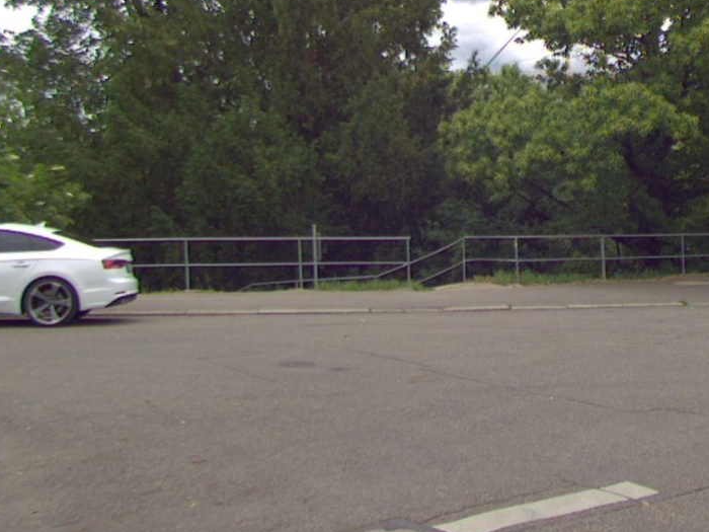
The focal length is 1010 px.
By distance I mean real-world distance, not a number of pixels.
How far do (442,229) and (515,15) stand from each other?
535 cm

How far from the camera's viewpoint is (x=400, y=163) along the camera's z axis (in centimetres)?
2281

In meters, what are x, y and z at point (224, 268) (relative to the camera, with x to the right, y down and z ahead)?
(-2.94, 0.01, 23.80)

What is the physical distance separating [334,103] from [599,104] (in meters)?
8.40

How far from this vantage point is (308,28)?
953 inches

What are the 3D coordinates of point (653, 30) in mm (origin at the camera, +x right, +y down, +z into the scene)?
(7404, -5582, 23979)

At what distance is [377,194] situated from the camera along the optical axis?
72.8ft

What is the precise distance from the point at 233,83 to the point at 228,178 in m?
2.47

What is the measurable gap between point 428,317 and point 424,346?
3.55 meters

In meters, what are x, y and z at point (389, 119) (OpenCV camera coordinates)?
(0.81, -3.18, 22.50)

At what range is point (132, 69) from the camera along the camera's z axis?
24.2m

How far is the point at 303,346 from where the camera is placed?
37.3 feet

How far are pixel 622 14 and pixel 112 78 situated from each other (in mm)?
11666

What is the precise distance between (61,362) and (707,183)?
18.1m

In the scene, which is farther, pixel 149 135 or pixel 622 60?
pixel 622 60

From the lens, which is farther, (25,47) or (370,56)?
(25,47)

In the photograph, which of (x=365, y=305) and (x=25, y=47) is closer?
(x=365, y=305)

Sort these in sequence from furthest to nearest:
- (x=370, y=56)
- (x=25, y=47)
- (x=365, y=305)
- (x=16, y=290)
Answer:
1. (x=25, y=47)
2. (x=370, y=56)
3. (x=365, y=305)
4. (x=16, y=290)

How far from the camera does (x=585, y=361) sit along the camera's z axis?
9.74 meters

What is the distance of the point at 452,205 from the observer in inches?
948

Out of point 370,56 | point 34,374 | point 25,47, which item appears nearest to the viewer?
point 34,374

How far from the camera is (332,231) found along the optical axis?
2317 cm

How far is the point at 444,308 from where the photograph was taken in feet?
54.8
